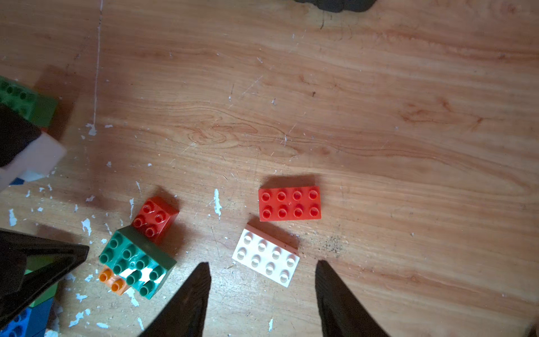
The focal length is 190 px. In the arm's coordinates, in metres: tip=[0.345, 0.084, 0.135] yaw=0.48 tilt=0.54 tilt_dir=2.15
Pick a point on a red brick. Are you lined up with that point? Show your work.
Red brick: at (289, 203)
Going straight down, the gripper lands at: (271, 221)
Offset right in the picture ≈ 0.019 m
Offset up in the picture ≈ 0.021 m
Picture right, in the arm's axes = (cos(yaw), sin(yaw)) = (cos(0.48), sin(0.48)) = (0.887, 0.462)
Picture up, in the arm's axes = (-sin(yaw), cos(yaw)) = (-0.462, 0.887)
Move = offset right · picture right + offset up · picture up = 0.019 · (0.887, 0.462) + 0.021 · (-0.462, 0.887) = (0.007, 0.027) m
New position = tip + move = (0.345, 0.084) + (0.007, 0.027) = (0.352, 0.111) m
Distance to move = √(0.007² + 0.027²) = 0.028 m
Lined up (within 0.02 m)? 0.028 ≥ 0.02, so no
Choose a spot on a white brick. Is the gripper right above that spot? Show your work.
White brick: at (274, 257)
Going straight down, the gripper lands at: (271, 221)
Offset right in the picture ≈ 0.004 m
Offset up in the picture ≈ -0.030 m
Picture right, in the arm's axes = (cos(yaw), sin(yaw)) = (cos(0.48), sin(0.48)) = (0.887, 0.462)
Picture up, in the arm's axes = (-sin(yaw), cos(yaw)) = (-0.462, 0.887)
Move = offset right · picture right + offset up · picture up = 0.004 · (0.887, 0.462) + (-0.030) · (-0.462, 0.887) = (0.017, -0.025) m
New position = tip + move = (0.345, 0.084) + (0.017, -0.025) = (0.362, 0.059) m
Distance to move = √(0.017² + (-0.025)²) = 0.030 m
Lined up (within 0.02 m)? 0.030 ≥ 0.02, so no
